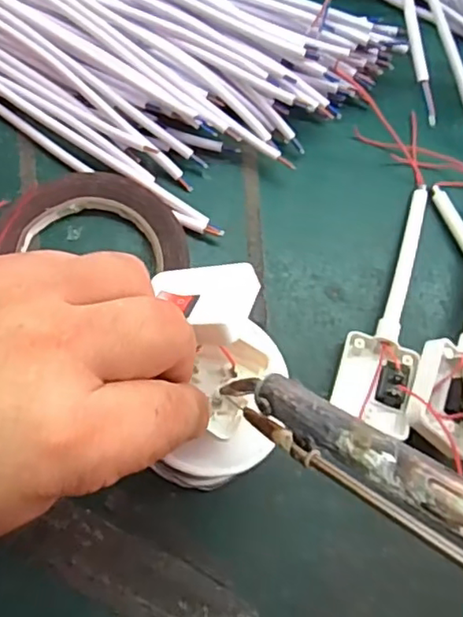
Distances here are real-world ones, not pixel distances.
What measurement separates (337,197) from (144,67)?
5.80 inches

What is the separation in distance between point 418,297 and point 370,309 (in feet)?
0.104

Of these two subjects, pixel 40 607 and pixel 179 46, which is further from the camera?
pixel 179 46

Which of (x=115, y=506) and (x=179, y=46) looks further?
(x=179, y=46)

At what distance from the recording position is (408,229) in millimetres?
361

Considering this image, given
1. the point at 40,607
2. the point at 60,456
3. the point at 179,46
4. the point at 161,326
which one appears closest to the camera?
the point at 60,456

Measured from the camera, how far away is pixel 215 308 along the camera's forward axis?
0.225 m

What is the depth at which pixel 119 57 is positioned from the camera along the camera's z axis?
34.7 cm

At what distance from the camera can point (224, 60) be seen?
0.357 metres

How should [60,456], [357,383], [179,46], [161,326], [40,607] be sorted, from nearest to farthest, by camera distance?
[60,456], [161,326], [40,607], [357,383], [179,46]

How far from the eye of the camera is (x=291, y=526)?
306mm

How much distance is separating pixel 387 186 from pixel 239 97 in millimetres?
109

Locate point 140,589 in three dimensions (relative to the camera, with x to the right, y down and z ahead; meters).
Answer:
(-0.042, 0.121, 0.287)

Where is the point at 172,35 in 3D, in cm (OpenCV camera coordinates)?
(-3.7, -17.7, 35.4)

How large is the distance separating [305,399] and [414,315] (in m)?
0.181

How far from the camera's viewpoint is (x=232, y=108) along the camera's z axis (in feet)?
1.167

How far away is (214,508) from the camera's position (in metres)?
0.302

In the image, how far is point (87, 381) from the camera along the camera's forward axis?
16.7 centimetres

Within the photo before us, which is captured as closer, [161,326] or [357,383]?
[161,326]

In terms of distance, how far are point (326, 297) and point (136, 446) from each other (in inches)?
7.66

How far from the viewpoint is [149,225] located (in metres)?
0.331

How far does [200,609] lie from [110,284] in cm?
17.1

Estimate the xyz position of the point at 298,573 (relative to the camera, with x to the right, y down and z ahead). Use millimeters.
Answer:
(28, 116, 300)
